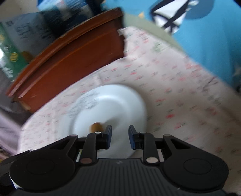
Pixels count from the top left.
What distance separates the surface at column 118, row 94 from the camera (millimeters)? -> 250 millimeters.
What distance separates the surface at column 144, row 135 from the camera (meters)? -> 0.091 meters.
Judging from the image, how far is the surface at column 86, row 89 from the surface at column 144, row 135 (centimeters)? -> 27.7 centimeters.
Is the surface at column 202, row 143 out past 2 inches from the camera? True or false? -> True.
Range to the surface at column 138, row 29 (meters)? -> 0.214 meters.
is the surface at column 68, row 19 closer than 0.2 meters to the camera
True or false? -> False.
